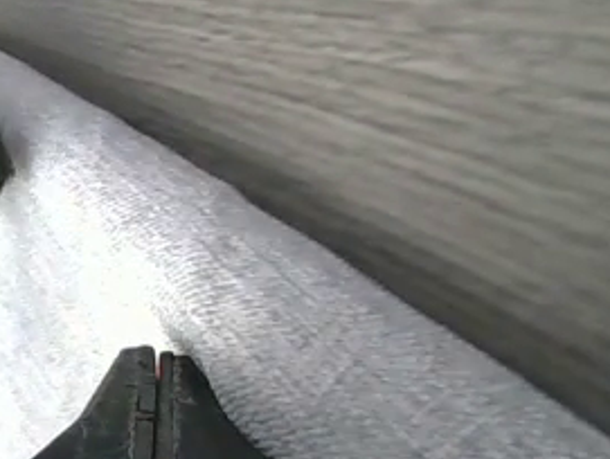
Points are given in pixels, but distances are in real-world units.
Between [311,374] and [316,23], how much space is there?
0.155 ft

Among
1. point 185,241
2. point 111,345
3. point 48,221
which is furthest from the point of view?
point 48,221

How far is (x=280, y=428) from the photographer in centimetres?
11.3

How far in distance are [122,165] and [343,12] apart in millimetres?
64

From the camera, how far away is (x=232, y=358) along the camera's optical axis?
0.124 metres

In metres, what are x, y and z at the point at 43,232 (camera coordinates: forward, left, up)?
(0.199, 0.061, -0.001)

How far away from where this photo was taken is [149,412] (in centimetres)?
11.1

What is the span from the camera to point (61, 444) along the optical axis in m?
0.095

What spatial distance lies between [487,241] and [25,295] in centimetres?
16.1

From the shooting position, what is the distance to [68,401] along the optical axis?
213mm

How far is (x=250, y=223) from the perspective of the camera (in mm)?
135

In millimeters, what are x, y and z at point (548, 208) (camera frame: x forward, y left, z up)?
(92, -24, 2)

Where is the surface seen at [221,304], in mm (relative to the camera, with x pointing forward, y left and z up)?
(129, 12, -11)

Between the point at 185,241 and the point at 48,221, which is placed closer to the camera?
the point at 185,241

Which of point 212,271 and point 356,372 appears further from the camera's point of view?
point 212,271

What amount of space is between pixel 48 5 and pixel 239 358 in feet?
0.452

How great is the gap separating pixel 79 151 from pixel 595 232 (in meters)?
0.120

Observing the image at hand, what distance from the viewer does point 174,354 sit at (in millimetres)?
137

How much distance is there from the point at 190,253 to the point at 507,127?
60 mm

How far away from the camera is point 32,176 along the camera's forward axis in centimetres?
20.2

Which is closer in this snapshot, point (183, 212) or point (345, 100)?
point (345, 100)

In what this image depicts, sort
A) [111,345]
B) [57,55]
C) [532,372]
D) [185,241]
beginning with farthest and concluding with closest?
[57,55] > [111,345] > [185,241] > [532,372]

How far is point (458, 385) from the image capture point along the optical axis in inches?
3.87
